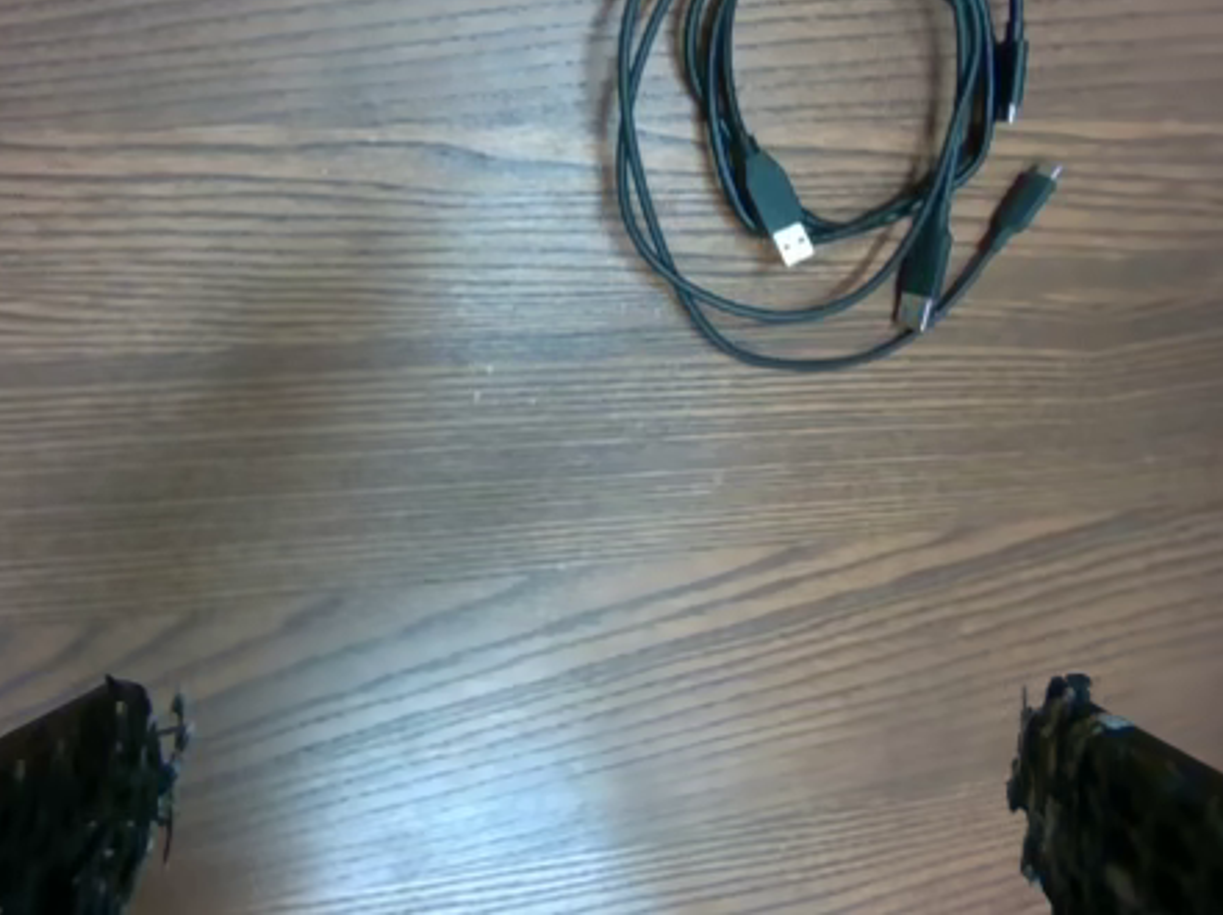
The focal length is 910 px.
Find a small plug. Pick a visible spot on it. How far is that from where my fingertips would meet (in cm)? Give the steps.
Where the fingertips would meet: pixel (597, 736), depth ≈ 9.5 cm
Small plug: pixel (772, 192), depth ≈ 31.8 cm
Forward = object depth − fingertip depth = 31.8 − 9.5 = 22.3 cm
Right of the fingertips ≈ 5.9 cm
Down from the fingertips ≈ -11.3 cm
Total distance = √(forward² + right² + down²) = √(22.3² + 5.9² + (-11.3)²) = 25.7 cm
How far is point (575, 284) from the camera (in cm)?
32.6
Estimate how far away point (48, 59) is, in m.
0.28
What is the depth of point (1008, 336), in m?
0.36
